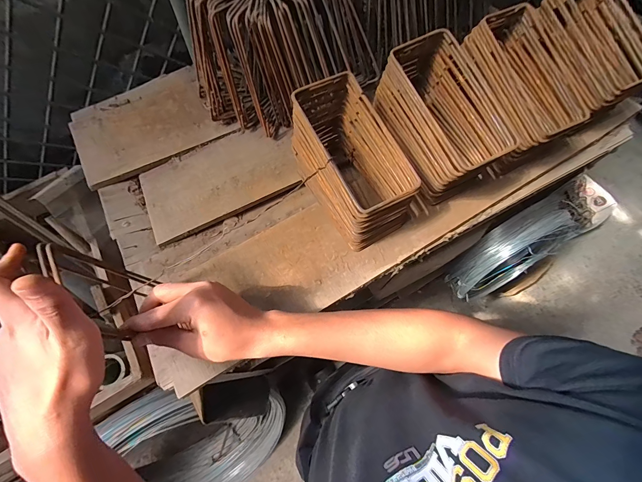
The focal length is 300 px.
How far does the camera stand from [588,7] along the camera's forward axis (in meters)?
0.508

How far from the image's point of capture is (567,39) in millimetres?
483

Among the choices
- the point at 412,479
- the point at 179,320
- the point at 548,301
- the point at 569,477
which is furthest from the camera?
the point at 548,301

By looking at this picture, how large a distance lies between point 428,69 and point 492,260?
499 millimetres

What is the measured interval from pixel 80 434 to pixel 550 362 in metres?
0.377

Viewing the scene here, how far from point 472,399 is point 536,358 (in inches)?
2.67

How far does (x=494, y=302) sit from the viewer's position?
1449mm

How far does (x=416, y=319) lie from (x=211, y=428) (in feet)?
4.018

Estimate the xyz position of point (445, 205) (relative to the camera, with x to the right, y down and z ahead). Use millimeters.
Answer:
(208, -60, 513)

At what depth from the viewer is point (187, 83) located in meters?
0.646

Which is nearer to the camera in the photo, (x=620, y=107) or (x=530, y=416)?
(x=530, y=416)

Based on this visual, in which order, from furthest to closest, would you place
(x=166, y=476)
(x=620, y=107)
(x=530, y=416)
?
1. (x=166, y=476)
2. (x=620, y=107)
3. (x=530, y=416)

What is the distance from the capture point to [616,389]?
0.204m

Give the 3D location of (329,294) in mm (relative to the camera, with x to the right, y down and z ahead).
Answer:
(13, 80, 456)

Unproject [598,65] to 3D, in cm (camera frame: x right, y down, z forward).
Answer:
(43.3, -27.3, 47.7)

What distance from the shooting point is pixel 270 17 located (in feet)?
1.377

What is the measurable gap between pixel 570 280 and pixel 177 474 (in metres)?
1.900

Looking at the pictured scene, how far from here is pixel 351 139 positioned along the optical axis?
505 millimetres

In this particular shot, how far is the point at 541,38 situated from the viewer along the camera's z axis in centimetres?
48.5

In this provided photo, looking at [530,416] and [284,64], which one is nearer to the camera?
[530,416]

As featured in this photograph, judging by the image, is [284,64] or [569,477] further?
[284,64]

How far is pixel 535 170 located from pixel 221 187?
562 mm

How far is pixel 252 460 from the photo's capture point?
1.227 meters
